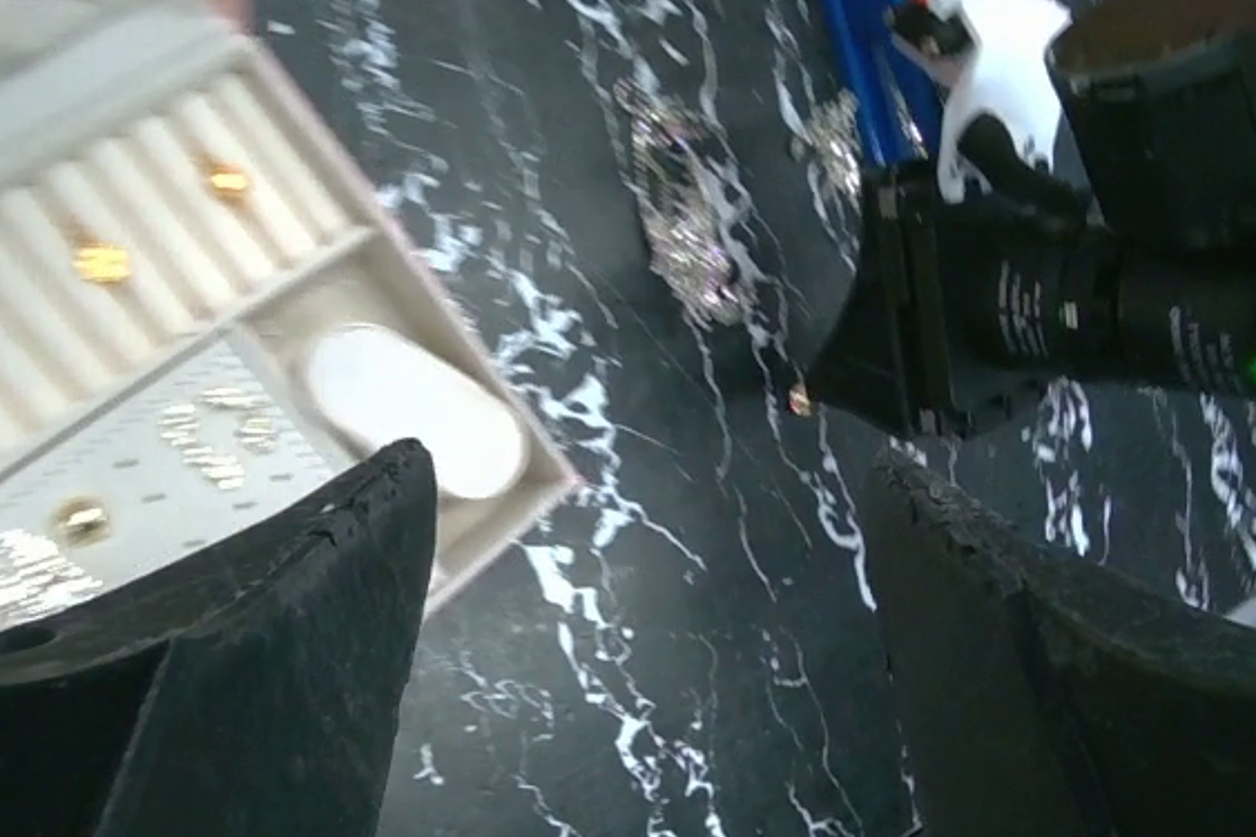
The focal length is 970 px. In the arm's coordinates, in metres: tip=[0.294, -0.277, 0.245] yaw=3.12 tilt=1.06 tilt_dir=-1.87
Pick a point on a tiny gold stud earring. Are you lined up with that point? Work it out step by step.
Tiny gold stud earring: pixel (228, 177)
Going straight down, the gripper lands at: (380, 467)
Error right in the image ≈ -0.059 m
Error up in the image ≈ 0.085 m
Image right, in the arm's axes = (cos(yaw), sin(yaw)) = (cos(3.12), sin(3.12)) = (-1.000, 0.022)
Image up, in the arm's axes = (-sin(yaw), cos(yaw)) = (-0.022, -1.000)
Move = error right × image right + error up × image up = -0.059 × (-1.000, 0.022) + 0.085 × (-0.022, -1.000) = (0.057, -0.086) m
New position = tip + move = (0.294, -0.277) + (0.057, -0.086) = (0.351, -0.363) m
Length of the move = √(0.057² + (-0.086)²) = 0.103 m
Lined up (within 0.02 m)? 0.103 ≥ 0.02, so no
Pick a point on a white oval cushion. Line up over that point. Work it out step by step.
White oval cushion: pixel (391, 393)
Going straight down, the gripper lands at: (380, 467)
Error right in the image ≈ -0.011 m
Error up in the image ≈ 0.022 m
Image right, in the arm's axes = (cos(yaw), sin(yaw)) = (cos(3.12), sin(3.12)) = (-1.000, 0.022)
Image up, in the arm's axes = (-sin(yaw), cos(yaw)) = (-0.022, -1.000)
Move = error right × image right + error up × image up = -0.011 × (-1.000, 0.022) + 0.022 × (-0.022, -1.000) = (0.011, -0.022) m
New position = tip + move = (0.294, -0.277) + (0.011, -0.022) = (0.305, -0.299) m
Length of the move = √(0.011² + (-0.022)²) = 0.025 m
Lined up already (within 0.02 m)? 0.025 ≥ 0.02, so no
